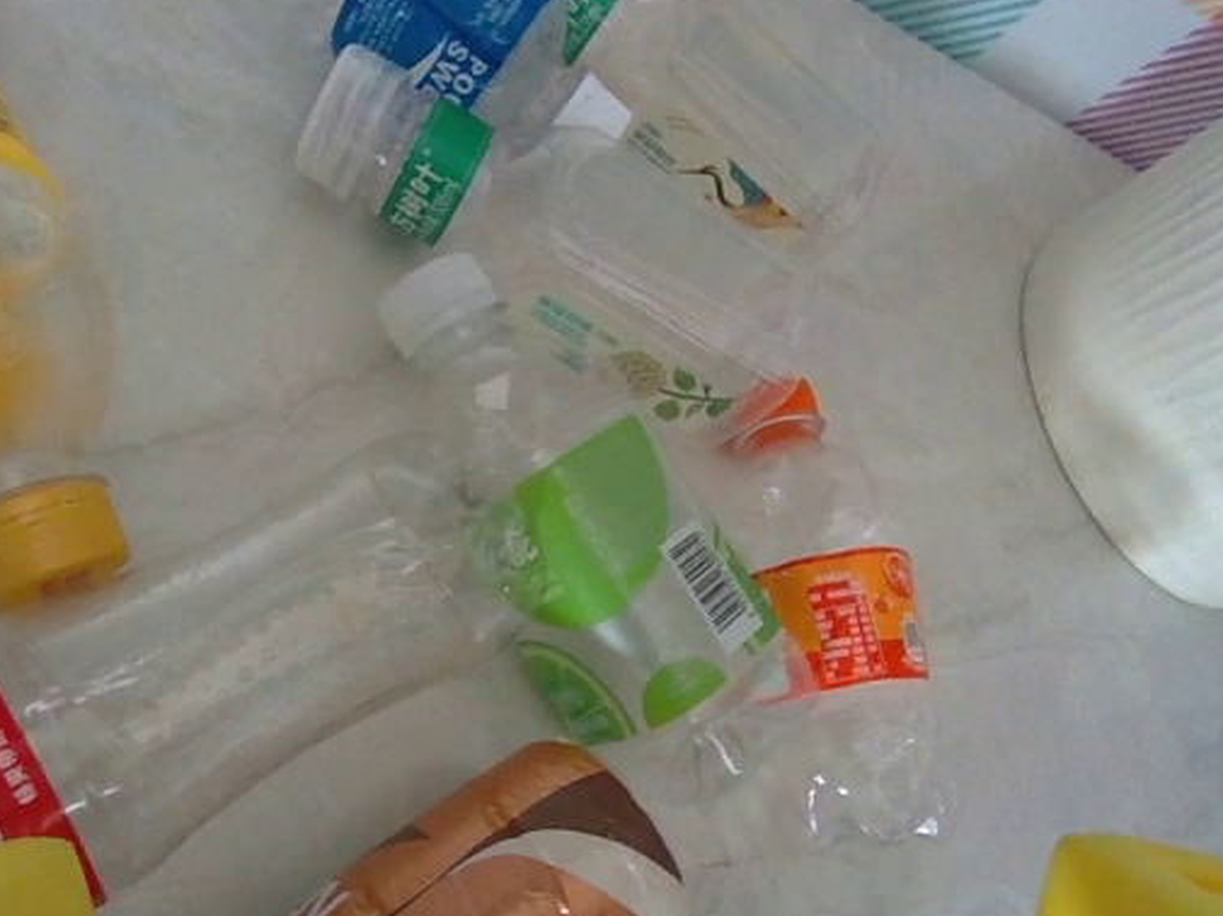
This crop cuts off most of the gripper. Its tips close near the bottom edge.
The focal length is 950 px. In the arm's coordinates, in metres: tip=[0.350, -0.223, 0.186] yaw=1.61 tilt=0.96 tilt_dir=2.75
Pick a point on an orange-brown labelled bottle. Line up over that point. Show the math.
Orange-brown labelled bottle: at (502, 914)
Spot straight below the gripper: (206, 904)
Offset right in the image ≈ 0.049 m
Offset up in the image ≈ -0.002 m
Image right, in the arm's axes = (cos(yaw), sin(yaw)) = (cos(1.61), sin(1.61)) = (-0.039, 0.999)
Image up, in the arm's axes = (-sin(yaw), cos(yaw)) = (-0.999, -0.039)
Move = offset right · image right + offset up · image up = 0.049 · (-0.039, 0.999) + (-0.002) · (-0.999, -0.039) = (0.000, 0.049) m
Goal = tip + move = (0.350, -0.223) + (0.000, 0.049) = (0.350, -0.174) m
Distance to move = √(0.000² + 0.049²) = 0.049 m
Lined up before moving (within 0.02 m)? 0.049 ≥ 0.02, so no
